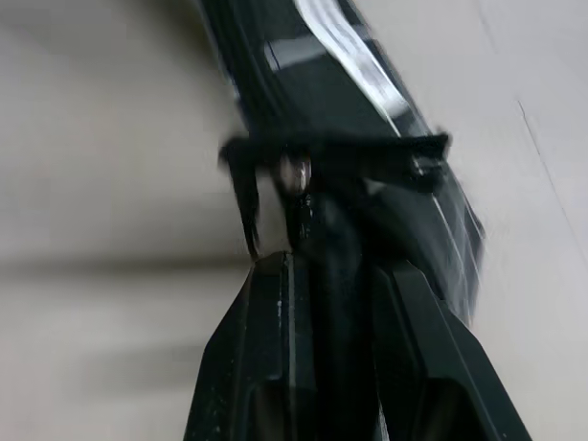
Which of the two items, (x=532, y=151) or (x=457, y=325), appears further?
(x=532, y=151)

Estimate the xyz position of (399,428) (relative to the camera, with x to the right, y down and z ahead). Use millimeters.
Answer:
(18, 36, 64)

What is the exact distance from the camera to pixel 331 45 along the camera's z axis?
12.2 centimetres

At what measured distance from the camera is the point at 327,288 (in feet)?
0.26

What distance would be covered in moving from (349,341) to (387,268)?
0.02 m

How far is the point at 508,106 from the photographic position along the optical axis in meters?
0.27

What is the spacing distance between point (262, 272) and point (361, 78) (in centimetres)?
7.7

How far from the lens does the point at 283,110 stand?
0.345 feet

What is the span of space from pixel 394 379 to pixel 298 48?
9.6 cm

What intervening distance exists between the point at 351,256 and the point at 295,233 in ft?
0.05

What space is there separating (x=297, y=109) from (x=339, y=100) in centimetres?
1.6

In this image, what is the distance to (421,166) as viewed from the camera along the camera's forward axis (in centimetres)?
8.3

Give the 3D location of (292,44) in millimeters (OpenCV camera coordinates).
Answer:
(0, -53, 115)

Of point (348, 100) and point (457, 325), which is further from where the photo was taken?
point (348, 100)

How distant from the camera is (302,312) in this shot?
0.07m

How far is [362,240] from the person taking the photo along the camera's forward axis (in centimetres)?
8.8

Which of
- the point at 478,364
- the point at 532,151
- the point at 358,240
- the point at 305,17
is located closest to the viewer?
the point at 478,364

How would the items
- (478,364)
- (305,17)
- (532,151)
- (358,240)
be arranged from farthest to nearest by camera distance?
(532,151)
(305,17)
(358,240)
(478,364)

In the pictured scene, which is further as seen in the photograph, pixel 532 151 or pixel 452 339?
pixel 532 151

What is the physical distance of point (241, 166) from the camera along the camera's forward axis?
0.10 metres

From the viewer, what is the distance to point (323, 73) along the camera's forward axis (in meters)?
0.12

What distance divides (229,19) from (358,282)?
0.279 ft

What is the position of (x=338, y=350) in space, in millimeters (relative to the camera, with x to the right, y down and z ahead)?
(9, 25, 74)
